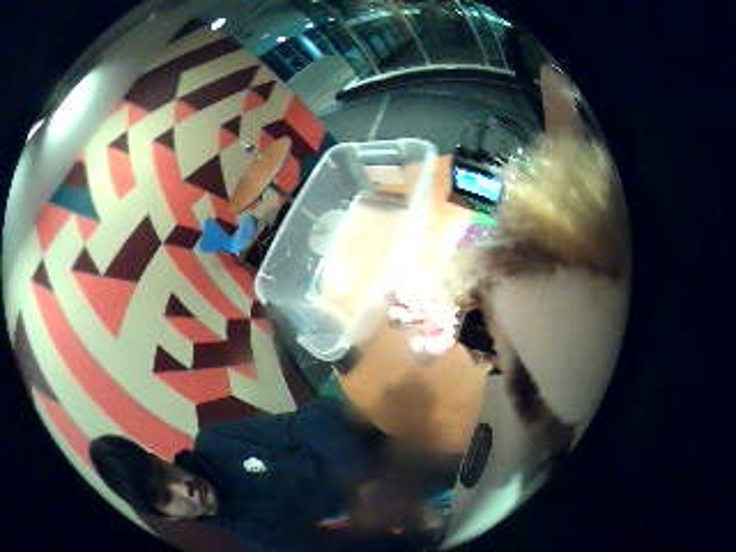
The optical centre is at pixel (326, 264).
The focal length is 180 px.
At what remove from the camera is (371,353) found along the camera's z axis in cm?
39.1

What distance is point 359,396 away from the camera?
0.36 m

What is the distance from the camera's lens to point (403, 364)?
0.34 m

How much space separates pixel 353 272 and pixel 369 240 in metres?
0.10

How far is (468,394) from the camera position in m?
0.24

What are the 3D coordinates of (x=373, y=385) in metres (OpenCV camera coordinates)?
(0.111, 0.287, 0.359)

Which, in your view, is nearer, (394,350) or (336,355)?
(336,355)

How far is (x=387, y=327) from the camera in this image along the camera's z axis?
391mm

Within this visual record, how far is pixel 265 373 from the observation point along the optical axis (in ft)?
4.44

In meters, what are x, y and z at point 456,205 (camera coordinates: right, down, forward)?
(0.329, -0.148, 0.376)

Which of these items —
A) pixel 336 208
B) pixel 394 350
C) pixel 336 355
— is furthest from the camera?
pixel 336 208

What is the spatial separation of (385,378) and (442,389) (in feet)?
0.43

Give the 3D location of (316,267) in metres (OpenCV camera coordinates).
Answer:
(-0.032, 0.013, 0.553)

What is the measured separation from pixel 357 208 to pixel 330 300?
0.30 m

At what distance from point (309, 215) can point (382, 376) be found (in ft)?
1.47

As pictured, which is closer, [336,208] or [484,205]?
[484,205]

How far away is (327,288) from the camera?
0.52m

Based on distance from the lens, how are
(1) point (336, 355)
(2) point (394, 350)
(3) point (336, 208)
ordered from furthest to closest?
(3) point (336, 208) > (2) point (394, 350) > (1) point (336, 355)

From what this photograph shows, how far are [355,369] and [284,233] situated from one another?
0.39 meters

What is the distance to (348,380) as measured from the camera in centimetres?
39.5

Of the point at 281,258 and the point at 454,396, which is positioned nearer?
the point at 454,396

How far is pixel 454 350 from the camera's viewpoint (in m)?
0.29

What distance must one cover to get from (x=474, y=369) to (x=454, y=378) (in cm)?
4.7
